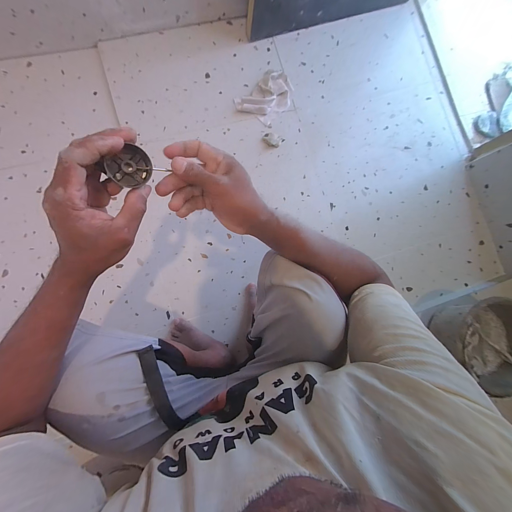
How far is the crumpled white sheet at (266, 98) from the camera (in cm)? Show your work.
Edge pixels: (237, 111), (283, 71)
Real span ≈ 21.2 cm
Apparent span = √((283 - 237)² + (111 - 71)²) = 61 px
Focal length ≈ 230 px
Depth = focal length · real span / apparent span = 230 · 21.2 / 61 = 79.9 cm
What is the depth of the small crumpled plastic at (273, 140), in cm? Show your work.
Edge pixels: (262, 135), (280, 144)
Real span ≈ 7.0 cm
Apparent span = √((280 - 262)² + (144 - 135)²) = 20 px
Depth = focal length · real span / apparent span = 230 · 7.0 / 20 = 80.5 cm
